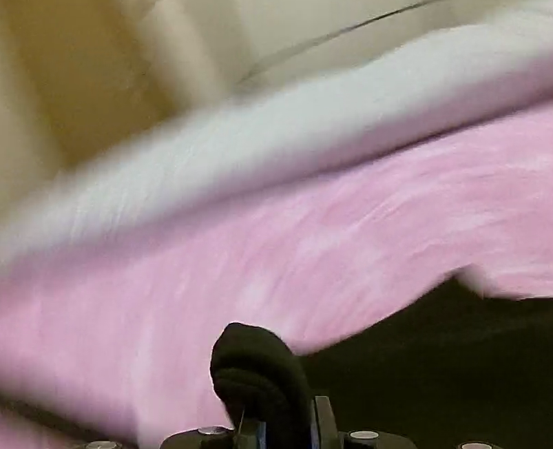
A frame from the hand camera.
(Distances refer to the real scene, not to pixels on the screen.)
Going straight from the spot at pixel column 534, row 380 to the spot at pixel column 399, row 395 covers 7.3 cm.
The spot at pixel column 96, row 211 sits 108.6 cm from the camera.
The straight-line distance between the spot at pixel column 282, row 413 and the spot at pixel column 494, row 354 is 18.5 cm.
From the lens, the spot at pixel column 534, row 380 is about 22.6 cm away.
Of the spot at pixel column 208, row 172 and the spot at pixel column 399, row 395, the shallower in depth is the spot at pixel column 399, row 395.
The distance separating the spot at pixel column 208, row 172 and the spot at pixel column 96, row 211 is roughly 28.4 cm.
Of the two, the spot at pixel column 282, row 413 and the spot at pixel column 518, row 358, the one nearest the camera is the spot at pixel column 282, row 413.
